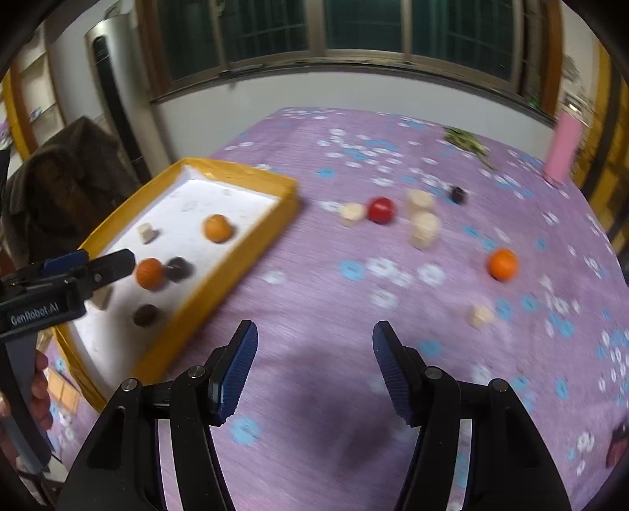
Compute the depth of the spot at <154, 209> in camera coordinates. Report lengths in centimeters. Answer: 31
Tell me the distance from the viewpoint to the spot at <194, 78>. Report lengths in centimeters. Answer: 119
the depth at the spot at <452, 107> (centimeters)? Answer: 86
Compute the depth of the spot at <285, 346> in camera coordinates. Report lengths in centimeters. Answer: 18
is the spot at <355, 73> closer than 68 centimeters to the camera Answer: no
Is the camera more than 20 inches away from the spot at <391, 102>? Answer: yes
